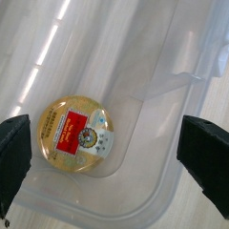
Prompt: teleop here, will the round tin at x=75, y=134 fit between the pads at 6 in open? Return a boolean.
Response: True

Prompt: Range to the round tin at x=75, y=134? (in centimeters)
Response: It's 18.6 cm away.

